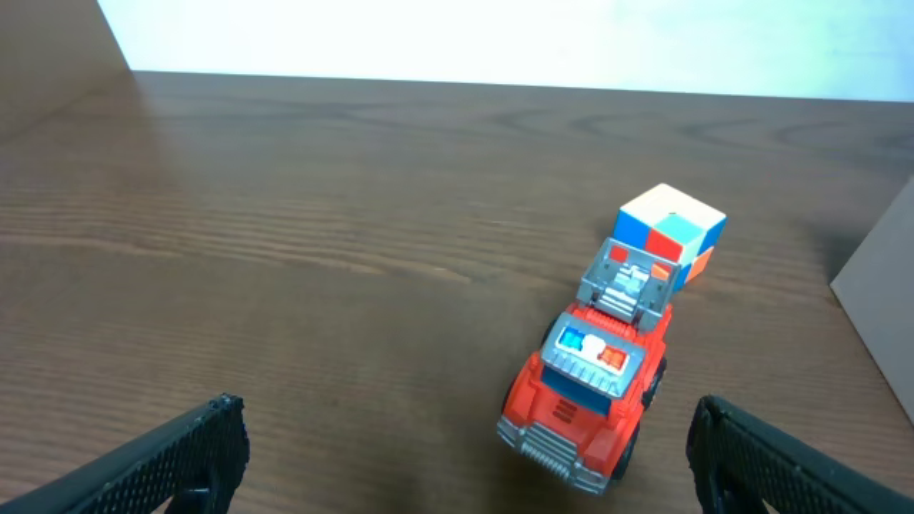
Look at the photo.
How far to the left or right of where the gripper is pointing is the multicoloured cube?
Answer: right by 0.132 meters
